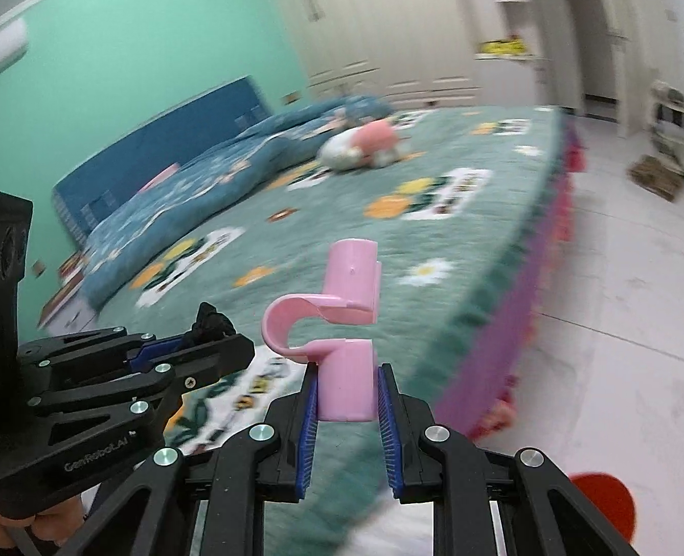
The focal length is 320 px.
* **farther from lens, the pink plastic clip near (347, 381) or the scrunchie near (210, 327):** scrunchie
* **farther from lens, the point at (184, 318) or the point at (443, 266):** point at (184, 318)
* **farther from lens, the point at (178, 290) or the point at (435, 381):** point at (178, 290)
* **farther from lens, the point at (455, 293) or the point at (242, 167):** point at (242, 167)
